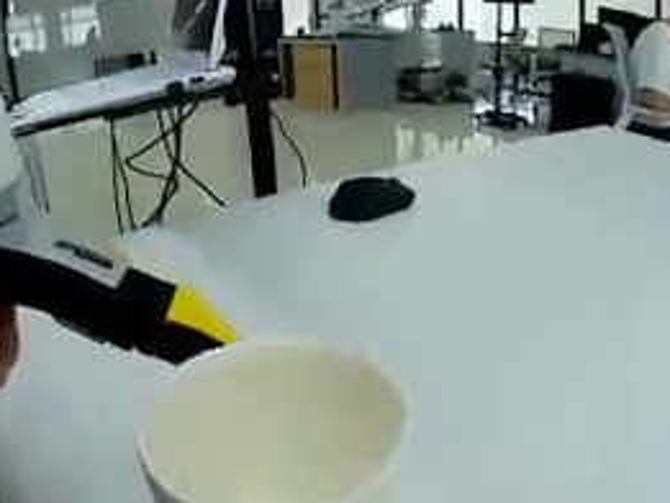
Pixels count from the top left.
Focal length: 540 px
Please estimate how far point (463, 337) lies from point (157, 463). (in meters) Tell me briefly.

I'd say 0.274m.

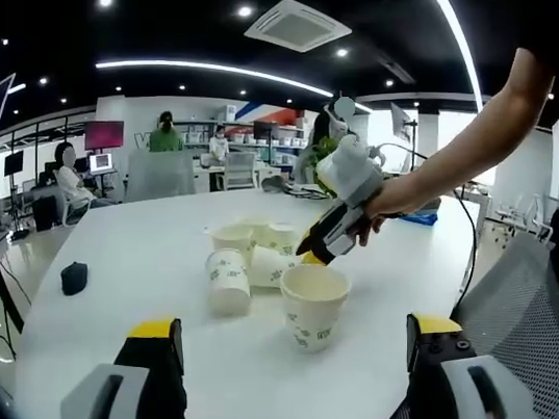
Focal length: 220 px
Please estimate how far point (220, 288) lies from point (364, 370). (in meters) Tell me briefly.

I'd say 0.203m.

